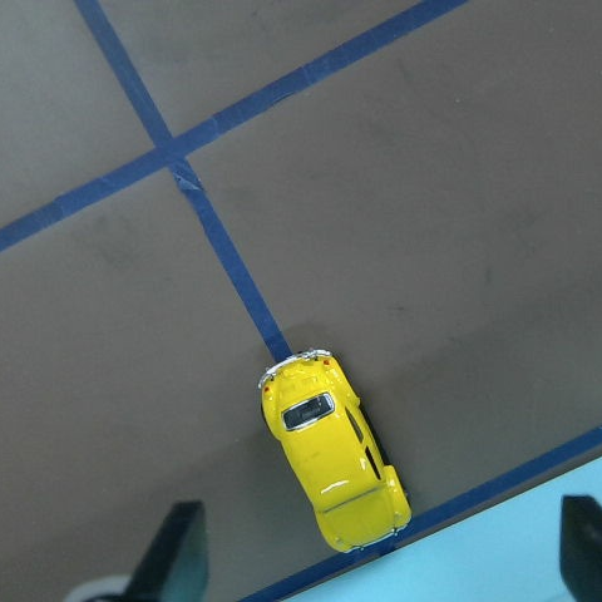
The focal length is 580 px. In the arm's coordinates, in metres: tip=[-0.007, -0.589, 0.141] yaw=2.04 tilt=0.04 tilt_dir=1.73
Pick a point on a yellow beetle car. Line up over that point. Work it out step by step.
Yellow beetle car: pixel (310, 401)
Spot straight below the gripper: (349, 383)
Error right in the image ≈ -0.020 m
Error up in the image ≈ -0.006 m
Image right, in the arm's axes = (cos(yaw), sin(yaw)) = (cos(2.04), sin(2.04)) = (-0.452, 0.892)
Image up, in the arm's axes = (-sin(yaw), cos(yaw)) = (-0.892, -0.452)
Move = error right × image right + error up × image up = -0.020 × (-0.452, 0.892) + (-0.006) × (-0.892, -0.452) = (0.014, -0.015) m
Goal = tip + move = (-0.007, -0.589) + (0.014, -0.015) = (0.007, -0.604) m
Distance to move = √(0.014² + (-0.015)²) = 0.021 m
Already lined up (within 0.02 m)? 0.021 ≥ 0.02, so no
